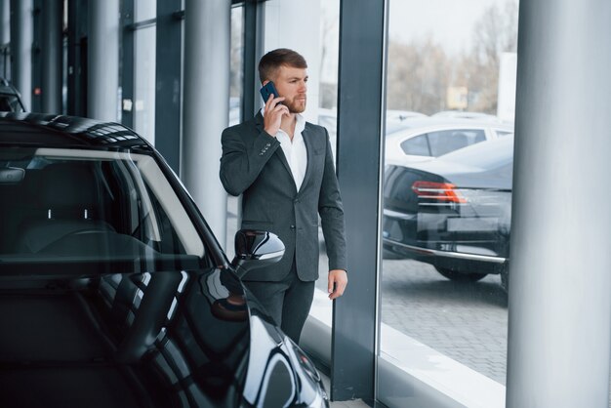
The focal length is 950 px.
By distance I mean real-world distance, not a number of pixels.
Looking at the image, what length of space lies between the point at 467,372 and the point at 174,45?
237 inches

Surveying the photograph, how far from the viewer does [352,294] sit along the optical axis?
4.95 m

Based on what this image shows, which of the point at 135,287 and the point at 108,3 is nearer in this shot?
the point at 135,287

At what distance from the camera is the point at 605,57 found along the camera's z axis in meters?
2.93

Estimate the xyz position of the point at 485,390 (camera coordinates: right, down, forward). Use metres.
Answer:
(0.79, 0.82, 4.17)

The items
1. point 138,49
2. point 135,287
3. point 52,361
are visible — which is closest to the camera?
point 52,361

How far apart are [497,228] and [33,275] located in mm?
1948

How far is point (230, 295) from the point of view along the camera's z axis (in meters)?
2.90

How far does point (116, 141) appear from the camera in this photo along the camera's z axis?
3.44m

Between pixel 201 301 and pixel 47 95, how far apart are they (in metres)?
13.8

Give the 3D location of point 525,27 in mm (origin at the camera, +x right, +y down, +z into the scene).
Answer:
(708, -567, 3061)

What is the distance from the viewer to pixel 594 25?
2.91 metres

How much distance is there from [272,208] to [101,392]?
154 centimetres

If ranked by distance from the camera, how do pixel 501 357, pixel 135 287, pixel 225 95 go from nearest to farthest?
pixel 135 287 < pixel 501 357 < pixel 225 95

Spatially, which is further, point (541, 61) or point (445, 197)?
point (445, 197)

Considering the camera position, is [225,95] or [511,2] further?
[225,95]

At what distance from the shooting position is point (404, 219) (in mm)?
4891

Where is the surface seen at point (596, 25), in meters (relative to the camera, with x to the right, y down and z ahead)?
(0.89, -0.54, 2.91)

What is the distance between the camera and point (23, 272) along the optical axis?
116 inches

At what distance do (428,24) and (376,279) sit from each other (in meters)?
1.34

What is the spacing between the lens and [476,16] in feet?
13.4

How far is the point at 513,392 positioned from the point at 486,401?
1.00m

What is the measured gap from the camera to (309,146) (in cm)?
361
